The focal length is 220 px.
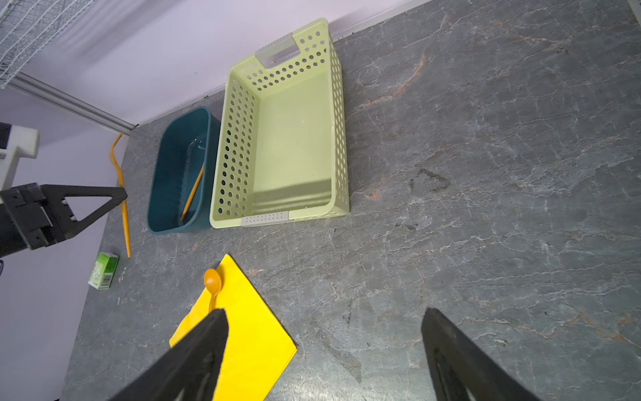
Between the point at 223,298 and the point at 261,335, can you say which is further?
the point at 223,298

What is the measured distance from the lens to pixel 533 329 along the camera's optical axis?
0.227 m

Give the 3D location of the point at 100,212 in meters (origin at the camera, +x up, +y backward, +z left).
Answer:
(-0.025, -0.314, 0.313)

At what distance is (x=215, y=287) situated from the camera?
0.403 meters

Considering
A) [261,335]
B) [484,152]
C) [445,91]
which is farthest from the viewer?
[261,335]

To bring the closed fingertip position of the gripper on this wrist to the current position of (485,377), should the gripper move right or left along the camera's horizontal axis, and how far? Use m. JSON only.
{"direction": "right", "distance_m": 0.043}

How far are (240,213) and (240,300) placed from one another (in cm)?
13.8

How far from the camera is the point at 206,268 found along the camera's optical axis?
0.438 meters

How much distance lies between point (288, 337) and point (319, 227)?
15.8cm

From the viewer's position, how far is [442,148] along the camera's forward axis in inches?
12.11

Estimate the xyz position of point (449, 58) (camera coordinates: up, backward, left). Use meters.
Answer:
(0.188, -0.336, -0.187)

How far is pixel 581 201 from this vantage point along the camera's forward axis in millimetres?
236

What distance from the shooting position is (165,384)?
2.55 inches

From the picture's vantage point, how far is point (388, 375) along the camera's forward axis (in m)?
0.269

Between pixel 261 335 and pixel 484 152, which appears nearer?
pixel 484 152

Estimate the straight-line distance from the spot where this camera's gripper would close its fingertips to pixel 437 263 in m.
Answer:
0.232

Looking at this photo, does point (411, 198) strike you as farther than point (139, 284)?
No

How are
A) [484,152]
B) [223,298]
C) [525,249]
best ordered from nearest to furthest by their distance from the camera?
[525,249], [484,152], [223,298]

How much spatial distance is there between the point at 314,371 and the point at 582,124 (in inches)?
16.88

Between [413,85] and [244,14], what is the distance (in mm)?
355

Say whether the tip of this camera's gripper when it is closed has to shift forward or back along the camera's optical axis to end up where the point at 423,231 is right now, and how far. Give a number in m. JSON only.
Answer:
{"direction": "forward", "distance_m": 0.197}

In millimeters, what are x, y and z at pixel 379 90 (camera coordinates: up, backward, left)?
(159, -371, -91)

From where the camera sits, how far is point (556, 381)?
0.212m

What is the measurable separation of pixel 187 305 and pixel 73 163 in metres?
0.582

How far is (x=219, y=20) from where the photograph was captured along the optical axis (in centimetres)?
45.1

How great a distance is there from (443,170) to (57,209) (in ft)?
1.601

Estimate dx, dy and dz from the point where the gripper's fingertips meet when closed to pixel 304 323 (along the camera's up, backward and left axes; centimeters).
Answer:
(-12.8, -23.4, 2.8)
